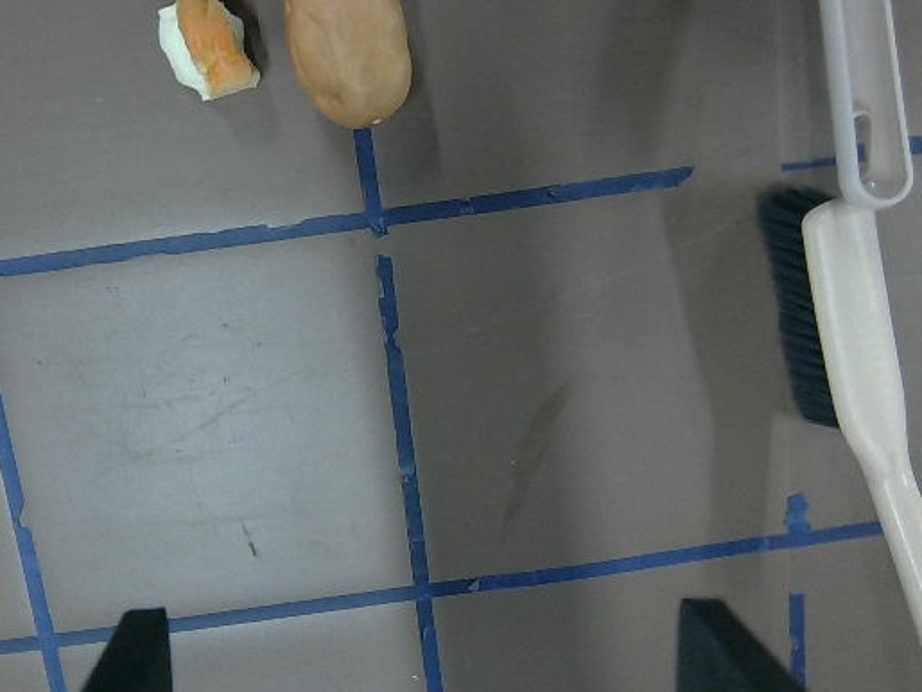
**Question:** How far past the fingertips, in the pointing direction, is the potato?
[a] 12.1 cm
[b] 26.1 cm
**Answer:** [b]

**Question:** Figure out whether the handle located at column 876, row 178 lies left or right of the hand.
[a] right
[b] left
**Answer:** [a]

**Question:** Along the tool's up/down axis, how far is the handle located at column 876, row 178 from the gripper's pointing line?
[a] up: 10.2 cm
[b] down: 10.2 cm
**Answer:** [a]

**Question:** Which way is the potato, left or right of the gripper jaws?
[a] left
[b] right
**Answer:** [a]

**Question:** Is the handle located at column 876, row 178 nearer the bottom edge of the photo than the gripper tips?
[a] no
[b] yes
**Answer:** [a]

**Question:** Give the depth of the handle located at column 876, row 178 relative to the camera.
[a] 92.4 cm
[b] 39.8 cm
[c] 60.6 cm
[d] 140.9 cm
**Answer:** [b]

